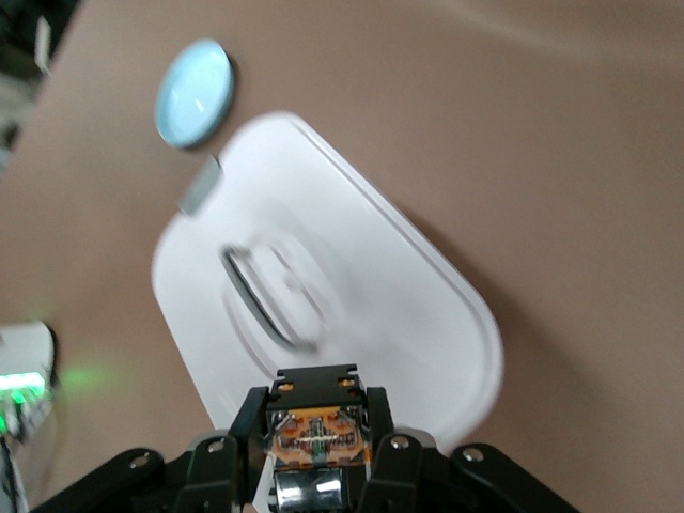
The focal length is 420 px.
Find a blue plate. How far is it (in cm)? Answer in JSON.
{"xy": [198, 86], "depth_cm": 70.6}
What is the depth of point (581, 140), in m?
0.380
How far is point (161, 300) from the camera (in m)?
0.416
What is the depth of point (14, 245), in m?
1.027
